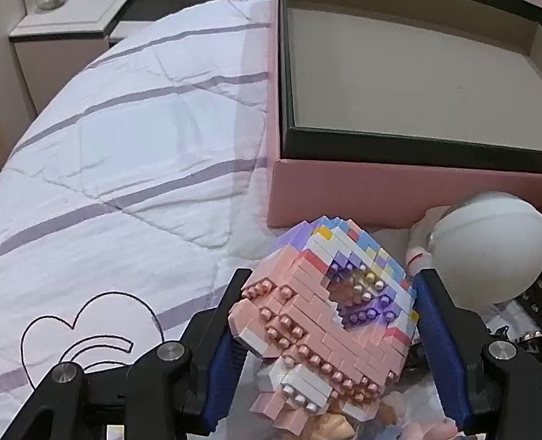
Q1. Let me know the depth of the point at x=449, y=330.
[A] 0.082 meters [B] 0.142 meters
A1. [A]

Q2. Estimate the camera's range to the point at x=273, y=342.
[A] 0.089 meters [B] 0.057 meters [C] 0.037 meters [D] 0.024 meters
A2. [A]

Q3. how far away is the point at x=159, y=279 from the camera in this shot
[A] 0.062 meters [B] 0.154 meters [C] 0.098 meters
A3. [B]

